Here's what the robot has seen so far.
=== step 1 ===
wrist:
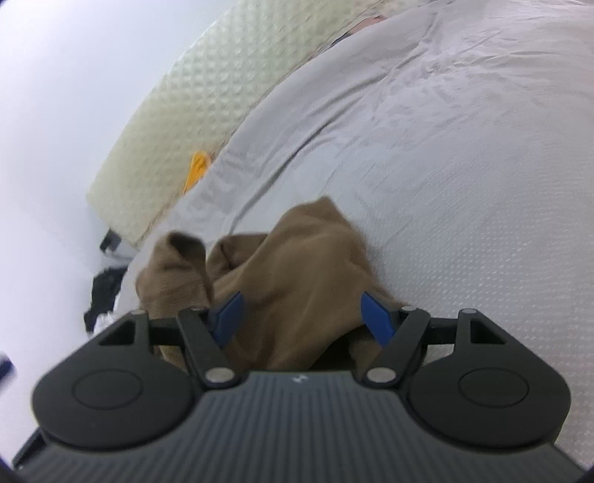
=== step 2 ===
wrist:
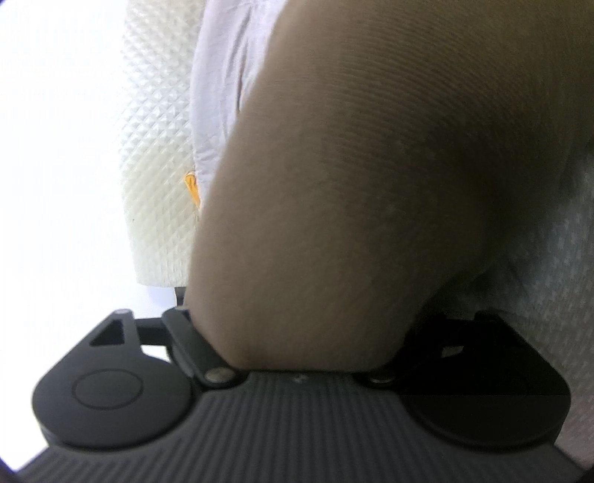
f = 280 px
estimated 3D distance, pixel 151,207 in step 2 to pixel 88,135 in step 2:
0.515 m
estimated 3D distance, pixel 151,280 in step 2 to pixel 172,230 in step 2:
0.345 m
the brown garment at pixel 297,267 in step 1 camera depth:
0.210 m
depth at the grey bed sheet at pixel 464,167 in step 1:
0.291 m
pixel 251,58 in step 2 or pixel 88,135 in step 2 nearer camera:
pixel 251,58 in step 2
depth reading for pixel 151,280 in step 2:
1.334 m
